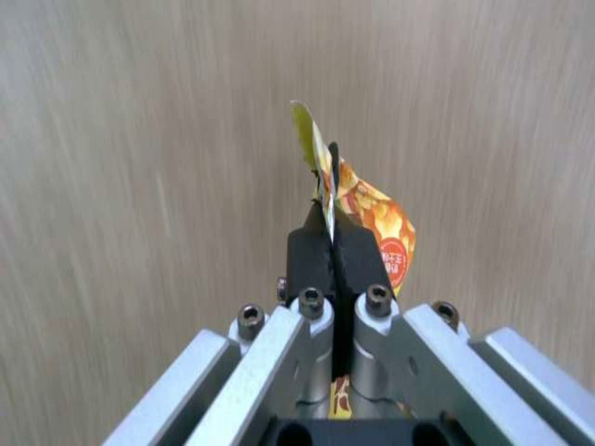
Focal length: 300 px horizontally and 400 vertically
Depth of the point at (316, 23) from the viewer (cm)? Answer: About 20.8 cm from the camera.
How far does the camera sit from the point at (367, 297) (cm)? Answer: It's roughly 9.5 cm from the lens.
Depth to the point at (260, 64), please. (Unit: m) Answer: The depth is 0.194 m.
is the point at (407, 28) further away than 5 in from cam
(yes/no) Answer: Yes
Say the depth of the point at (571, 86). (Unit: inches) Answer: Roughly 9.5 in from the viewpoint.
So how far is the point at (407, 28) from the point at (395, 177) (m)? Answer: Roughly 0.087 m.
